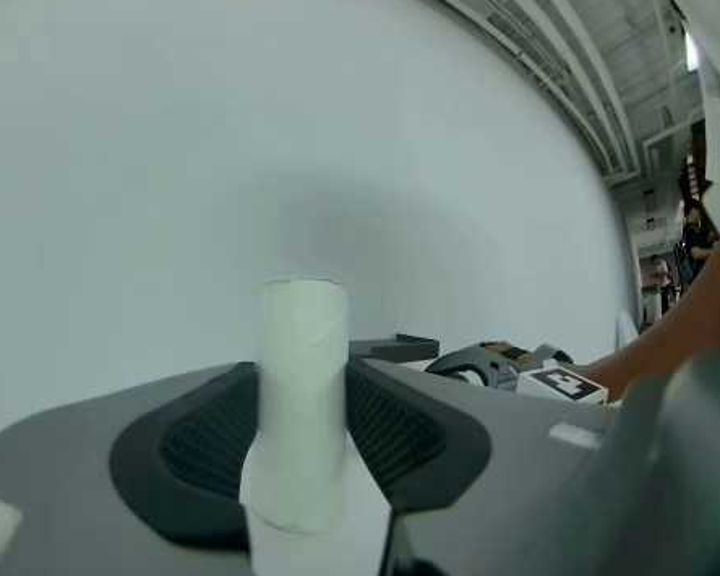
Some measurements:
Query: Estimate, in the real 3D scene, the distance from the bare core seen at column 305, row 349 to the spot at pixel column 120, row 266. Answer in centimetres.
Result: around 27.0 cm
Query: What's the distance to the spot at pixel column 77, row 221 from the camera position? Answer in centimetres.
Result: around 16.6 cm
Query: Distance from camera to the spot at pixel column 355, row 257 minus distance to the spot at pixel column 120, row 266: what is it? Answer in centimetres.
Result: around 15.9 cm
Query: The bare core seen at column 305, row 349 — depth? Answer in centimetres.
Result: around 11.1 cm
